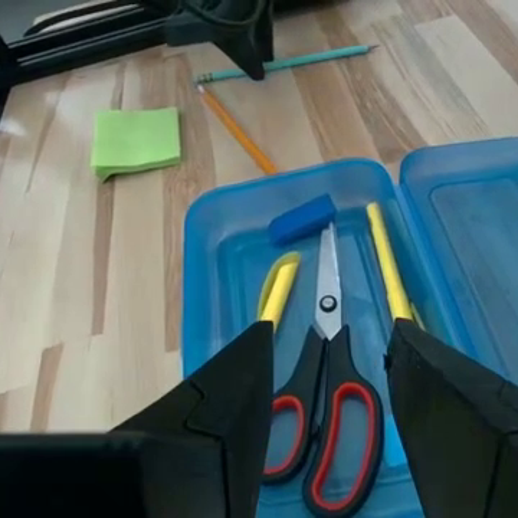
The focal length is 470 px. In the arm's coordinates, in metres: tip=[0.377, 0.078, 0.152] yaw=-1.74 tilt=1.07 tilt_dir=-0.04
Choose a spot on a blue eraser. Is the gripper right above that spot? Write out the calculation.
Blue eraser: at (300, 219)
Going straight down, the gripper lands at: (382, 501)
Offset right in the image: about -0.035 m
Offset up in the image: about 0.179 m
Image right, in the arm's axes = (cos(yaw), sin(yaw)) = (cos(-1.74), sin(-1.74)) = (-0.168, -0.986)
Image up, in the arm's axes = (-sin(yaw), cos(yaw)) = (0.986, -0.168)
Move = offset right * image right + offset up * image up = -0.035 * (-0.168, -0.986) + 0.179 * (0.986, -0.168) = (0.182, 0.004) m
New position = tip + move = (0.377, 0.078) + (0.182, 0.004) = (0.559, 0.082) m
Length of the move = sqrt(0.182^2 + 0.004^2) = 0.182 m
Lined up (within 0.02 m)? 0.182 >= 0.02, so no
